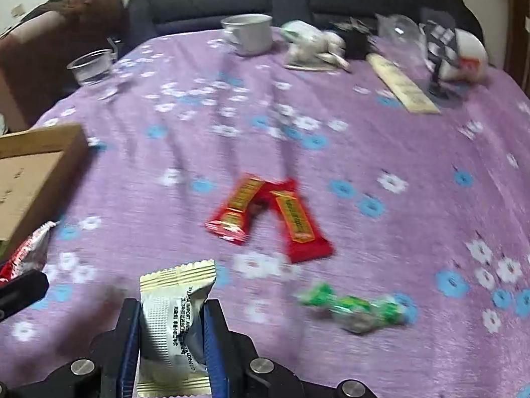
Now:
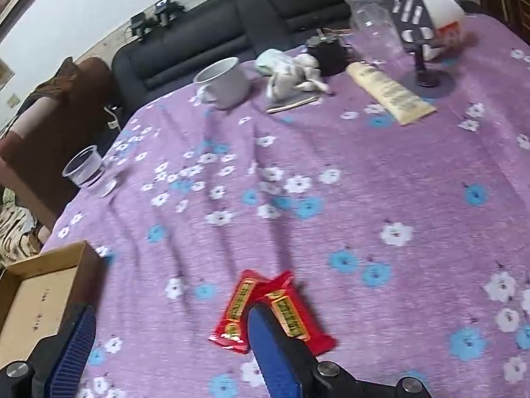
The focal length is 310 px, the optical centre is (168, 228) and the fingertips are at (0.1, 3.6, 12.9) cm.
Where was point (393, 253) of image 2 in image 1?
[387, 195]
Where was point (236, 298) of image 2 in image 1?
[240, 191]
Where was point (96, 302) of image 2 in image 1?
[77, 183]
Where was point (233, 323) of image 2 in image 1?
[232, 213]
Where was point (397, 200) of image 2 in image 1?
[395, 160]
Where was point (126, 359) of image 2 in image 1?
[103, 237]
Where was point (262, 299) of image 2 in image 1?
[266, 196]
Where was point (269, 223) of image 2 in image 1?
[278, 142]
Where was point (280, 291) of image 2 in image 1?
[285, 192]
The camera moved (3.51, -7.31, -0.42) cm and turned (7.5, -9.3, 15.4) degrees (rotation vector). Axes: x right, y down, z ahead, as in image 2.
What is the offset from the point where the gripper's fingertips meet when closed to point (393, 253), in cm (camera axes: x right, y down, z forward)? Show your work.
In image 1: (387, 195)
Lens distortion: too large to triangulate
Depth by eye ≈ 18.8 cm
Right of the camera ≈ 16.9 cm
Down from the camera ≈ 1.9 cm
Offset = (right, down, depth) - fingertips = (16.9, 1.9, 18.8) - (0.1, 3.6, 12.9) = (16.8, -1.7, 5.9) cm
Between the fingers? no
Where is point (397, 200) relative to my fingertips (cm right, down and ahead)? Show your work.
In image 1: (395, 160)
Lens distortion: too large to triangulate
Depth by eye ≈ 20.9 cm
Right of the camera ≈ 19.4 cm
Down from the camera ≈ -2.3 cm
Offset = (right, down, depth) - fingertips = (19.4, -2.3, 20.9) - (0.1, 3.6, 12.9) = (19.3, -5.9, 8.0) cm
Between the fingers? no
